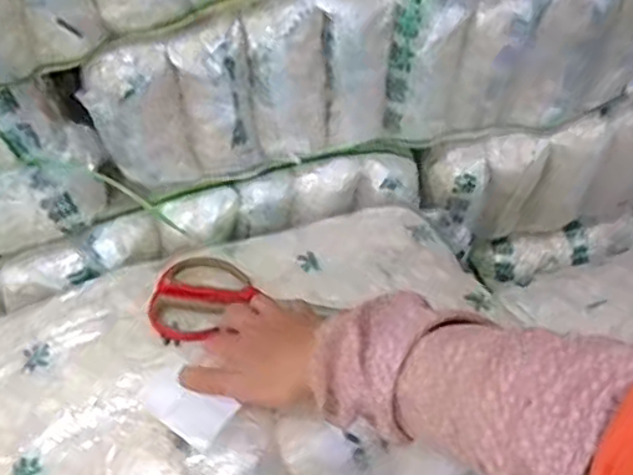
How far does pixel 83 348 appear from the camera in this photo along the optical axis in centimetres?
67.6

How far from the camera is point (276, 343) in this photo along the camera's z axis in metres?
0.57

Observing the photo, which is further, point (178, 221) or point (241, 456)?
point (178, 221)

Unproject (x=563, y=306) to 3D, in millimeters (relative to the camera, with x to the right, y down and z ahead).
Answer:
(298, 83, 847)

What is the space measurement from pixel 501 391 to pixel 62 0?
1.558 ft

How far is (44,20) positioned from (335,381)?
0.38 meters

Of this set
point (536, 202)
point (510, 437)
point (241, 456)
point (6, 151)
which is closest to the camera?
point (510, 437)

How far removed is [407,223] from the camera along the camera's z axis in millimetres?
758

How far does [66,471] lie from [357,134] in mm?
436

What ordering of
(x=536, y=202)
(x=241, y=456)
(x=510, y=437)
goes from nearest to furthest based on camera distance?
(x=510, y=437) → (x=241, y=456) → (x=536, y=202)

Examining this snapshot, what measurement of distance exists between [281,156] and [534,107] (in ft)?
0.92

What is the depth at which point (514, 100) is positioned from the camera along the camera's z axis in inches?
31.27

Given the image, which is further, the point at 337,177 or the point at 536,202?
the point at 536,202

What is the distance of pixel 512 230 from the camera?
952 mm

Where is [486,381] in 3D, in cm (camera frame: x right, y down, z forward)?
(10.1, 8.5, 41.9)

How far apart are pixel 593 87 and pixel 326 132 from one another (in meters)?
0.30

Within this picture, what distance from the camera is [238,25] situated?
70.6 cm

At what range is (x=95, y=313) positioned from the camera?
0.70m

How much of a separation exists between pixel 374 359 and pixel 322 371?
0.04 metres

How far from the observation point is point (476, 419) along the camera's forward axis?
16.49 inches

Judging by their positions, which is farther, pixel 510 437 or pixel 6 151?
pixel 6 151

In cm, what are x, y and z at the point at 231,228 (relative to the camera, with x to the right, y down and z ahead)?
(-8.7, -0.7, 80.4)

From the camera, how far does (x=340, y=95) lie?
77.2 centimetres
